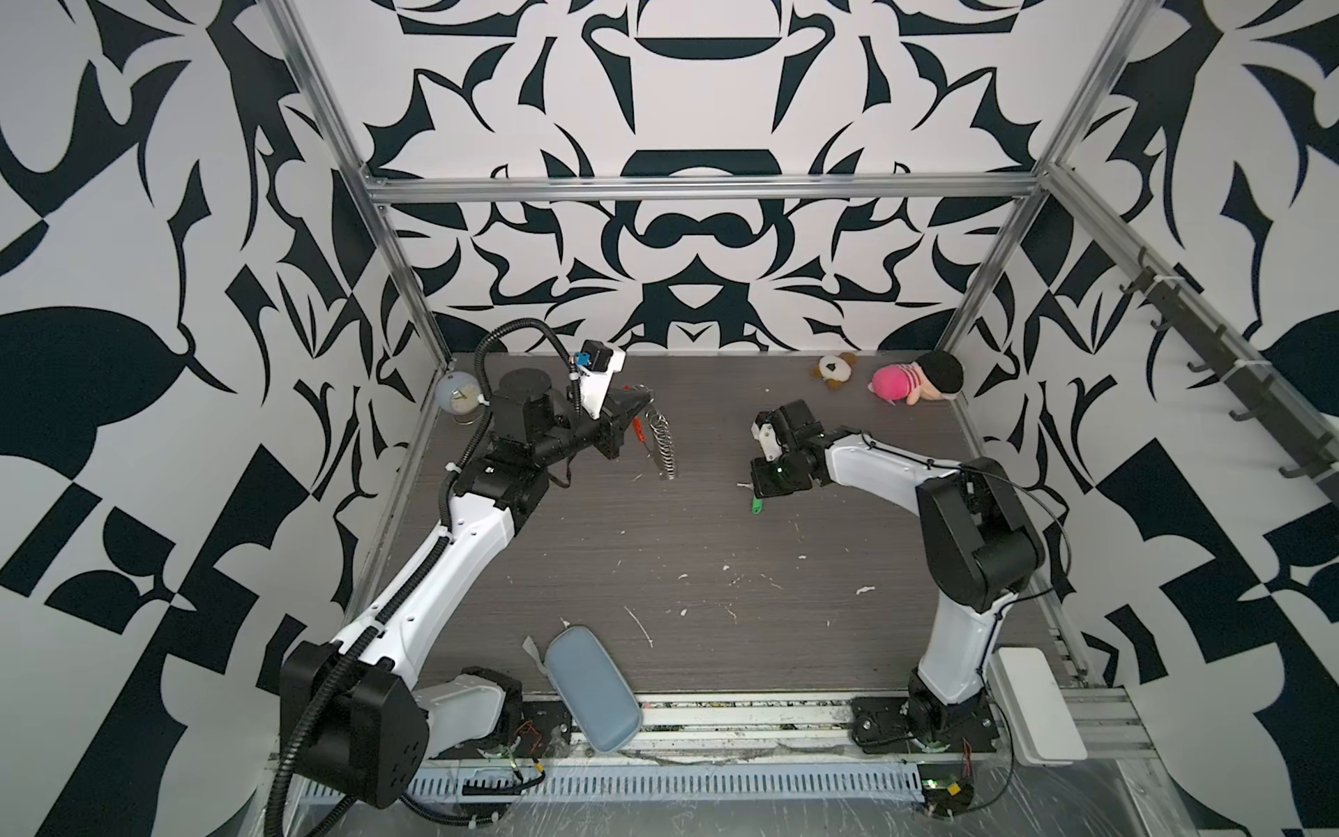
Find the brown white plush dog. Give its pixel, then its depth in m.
(834, 371), 1.183 m
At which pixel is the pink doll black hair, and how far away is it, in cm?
(936, 374), 112.0 cm
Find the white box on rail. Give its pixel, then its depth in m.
(1041, 729), 0.706 m
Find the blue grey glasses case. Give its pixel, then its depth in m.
(583, 668), 0.781 m
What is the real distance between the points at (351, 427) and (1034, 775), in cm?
118.2
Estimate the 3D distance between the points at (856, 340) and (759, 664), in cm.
78.9
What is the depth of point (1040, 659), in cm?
77.0
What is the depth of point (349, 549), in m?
0.929
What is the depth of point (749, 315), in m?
1.221
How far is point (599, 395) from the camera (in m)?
0.655
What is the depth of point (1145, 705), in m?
0.771
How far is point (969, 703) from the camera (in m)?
0.648
